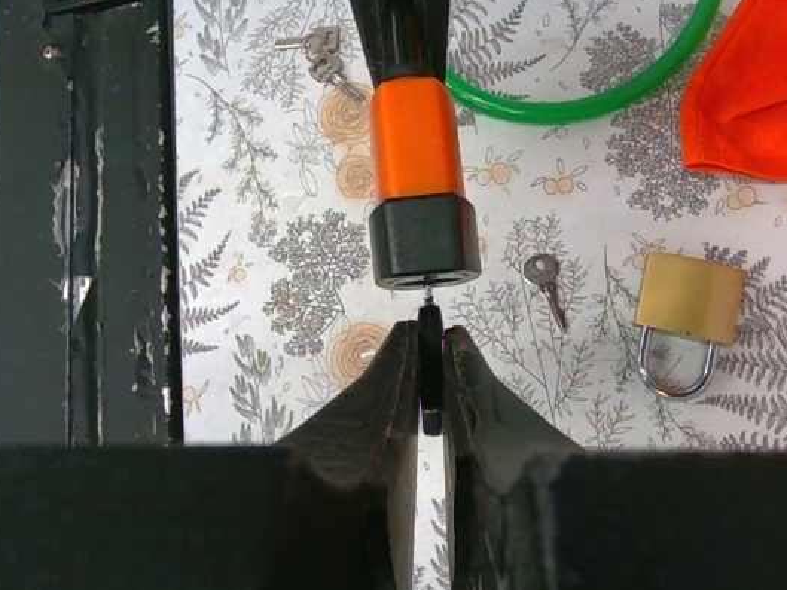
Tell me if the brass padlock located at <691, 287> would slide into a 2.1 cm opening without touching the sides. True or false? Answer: False
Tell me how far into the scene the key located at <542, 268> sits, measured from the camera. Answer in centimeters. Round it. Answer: 35 cm
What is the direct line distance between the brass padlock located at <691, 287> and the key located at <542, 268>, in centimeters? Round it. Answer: 8 cm
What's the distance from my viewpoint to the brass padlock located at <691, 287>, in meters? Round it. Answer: 0.32 m
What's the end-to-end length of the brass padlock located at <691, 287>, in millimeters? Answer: 71 mm
